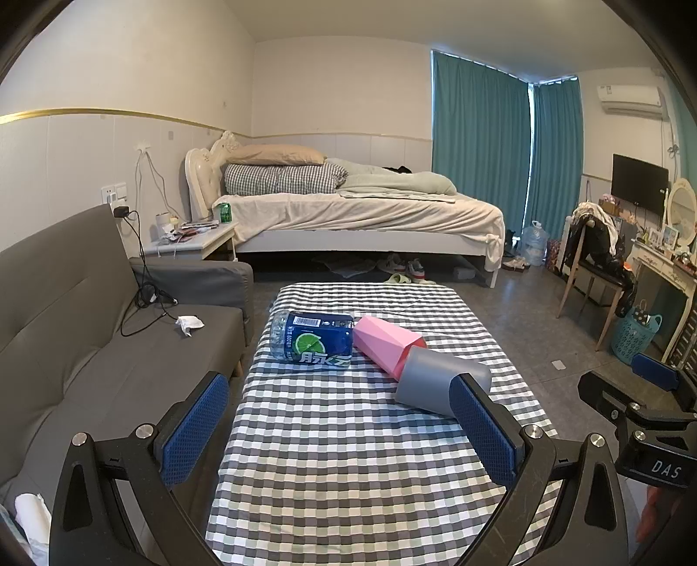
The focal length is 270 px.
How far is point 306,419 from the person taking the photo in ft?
0.935

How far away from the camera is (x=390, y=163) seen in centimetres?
280.0

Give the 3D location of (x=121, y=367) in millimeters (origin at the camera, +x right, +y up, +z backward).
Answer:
(-640, -204, -578)

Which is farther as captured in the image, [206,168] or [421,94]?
[421,94]

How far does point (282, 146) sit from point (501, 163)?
9.394 ft

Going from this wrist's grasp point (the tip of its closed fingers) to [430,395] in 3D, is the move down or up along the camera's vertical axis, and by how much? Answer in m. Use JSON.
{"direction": "down", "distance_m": 0.067}

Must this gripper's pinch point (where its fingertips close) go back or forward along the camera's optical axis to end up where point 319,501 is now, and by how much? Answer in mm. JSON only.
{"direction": "forward", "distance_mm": 64}

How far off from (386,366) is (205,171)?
1750 mm

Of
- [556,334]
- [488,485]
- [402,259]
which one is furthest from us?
[402,259]

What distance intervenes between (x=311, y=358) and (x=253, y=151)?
1.836 m

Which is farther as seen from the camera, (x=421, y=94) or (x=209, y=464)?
(x=421, y=94)

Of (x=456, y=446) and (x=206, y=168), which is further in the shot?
(x=206, y=168)

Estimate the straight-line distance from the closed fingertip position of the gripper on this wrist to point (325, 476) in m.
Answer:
0.165

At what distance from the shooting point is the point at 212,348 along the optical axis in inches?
28.02

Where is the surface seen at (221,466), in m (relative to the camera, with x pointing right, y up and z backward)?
(-0.121, -0.175, -0.218)

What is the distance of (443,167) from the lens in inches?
111.26

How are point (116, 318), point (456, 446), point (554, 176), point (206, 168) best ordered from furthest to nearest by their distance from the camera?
point (554, 176) → point (206, 168) → point (116, 318) → point (456, 446)

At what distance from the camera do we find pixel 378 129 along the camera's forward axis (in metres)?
2.625

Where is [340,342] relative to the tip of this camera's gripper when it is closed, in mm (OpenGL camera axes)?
(2, -22, -209)

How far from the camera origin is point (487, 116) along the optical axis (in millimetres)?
2474

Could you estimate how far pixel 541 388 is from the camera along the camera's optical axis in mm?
898

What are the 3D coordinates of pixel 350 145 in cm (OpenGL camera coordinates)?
(14.1, 174.1, -270.0)

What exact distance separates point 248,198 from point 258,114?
1.778m

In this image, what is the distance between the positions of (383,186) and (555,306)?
166.6 cm

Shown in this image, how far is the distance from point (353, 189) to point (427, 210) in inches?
23.53

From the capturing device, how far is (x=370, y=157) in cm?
277.0

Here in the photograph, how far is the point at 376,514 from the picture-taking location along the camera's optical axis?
0.595 feet
